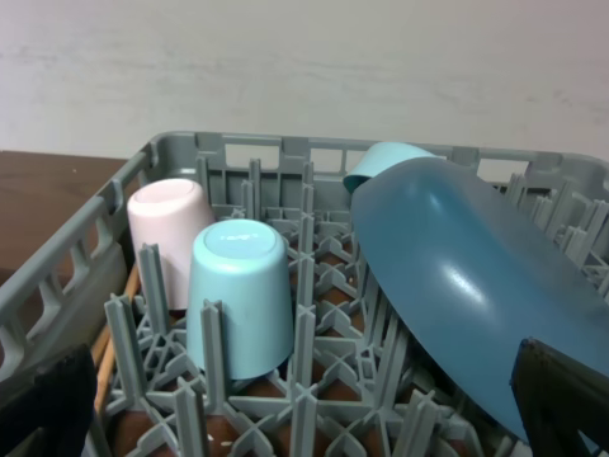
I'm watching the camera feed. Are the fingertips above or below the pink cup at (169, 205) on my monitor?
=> below
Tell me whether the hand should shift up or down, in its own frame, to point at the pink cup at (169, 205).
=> down
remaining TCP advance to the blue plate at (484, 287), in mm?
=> 84 millimetres
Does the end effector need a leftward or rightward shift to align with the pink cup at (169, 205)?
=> left
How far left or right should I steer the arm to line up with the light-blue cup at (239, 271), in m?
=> left: 0.037 metres
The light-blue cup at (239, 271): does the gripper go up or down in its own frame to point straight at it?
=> down
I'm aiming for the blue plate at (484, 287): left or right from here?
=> right
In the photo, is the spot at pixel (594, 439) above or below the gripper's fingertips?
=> below
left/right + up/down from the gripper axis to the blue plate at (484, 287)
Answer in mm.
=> right: 79 millimetres and down: 29 millimetres
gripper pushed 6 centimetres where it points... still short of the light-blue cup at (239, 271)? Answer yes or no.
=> yes
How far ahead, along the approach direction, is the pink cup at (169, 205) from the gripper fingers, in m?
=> 0.201 metres
